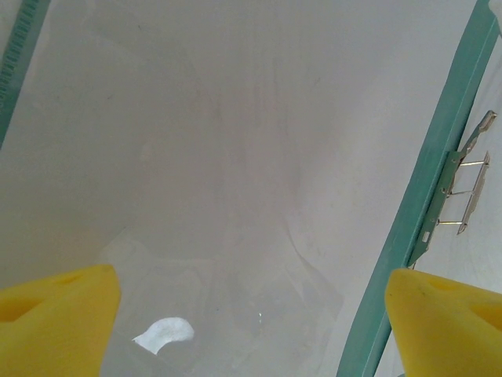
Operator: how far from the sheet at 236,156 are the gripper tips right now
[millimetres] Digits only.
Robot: 52
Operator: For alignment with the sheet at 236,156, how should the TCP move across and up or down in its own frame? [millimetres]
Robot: 7 left and 22 up
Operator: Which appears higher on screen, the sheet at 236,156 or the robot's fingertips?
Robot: the sheet at 236,156
